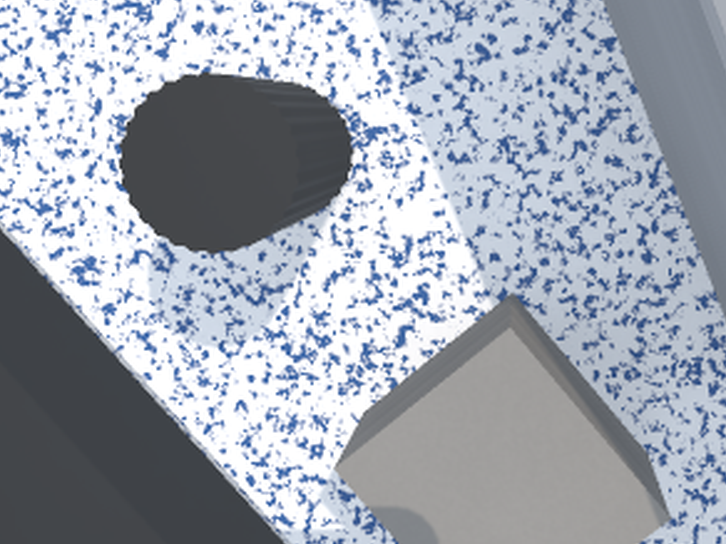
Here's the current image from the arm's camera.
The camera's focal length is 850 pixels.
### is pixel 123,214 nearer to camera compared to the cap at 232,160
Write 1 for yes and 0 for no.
0

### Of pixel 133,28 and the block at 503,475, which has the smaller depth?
block at 503,475

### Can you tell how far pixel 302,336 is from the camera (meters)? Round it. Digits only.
0.14

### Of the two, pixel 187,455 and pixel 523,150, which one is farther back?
pixel 187,455

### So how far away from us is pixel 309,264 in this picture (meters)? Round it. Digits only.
0.13

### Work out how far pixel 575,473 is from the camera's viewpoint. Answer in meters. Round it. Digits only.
0.11

